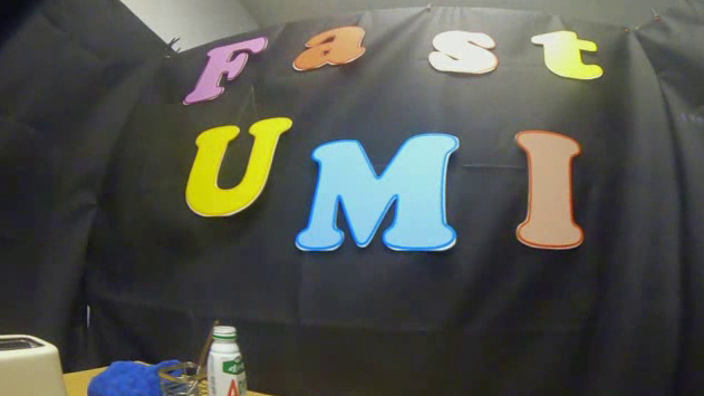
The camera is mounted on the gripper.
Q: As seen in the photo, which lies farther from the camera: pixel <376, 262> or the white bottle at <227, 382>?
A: pixel <376, 262>
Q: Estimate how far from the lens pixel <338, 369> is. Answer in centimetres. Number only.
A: 66.1
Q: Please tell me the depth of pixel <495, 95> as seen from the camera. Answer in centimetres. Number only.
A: 80.7
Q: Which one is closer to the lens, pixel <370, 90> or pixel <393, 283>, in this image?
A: pixel <393, 283>
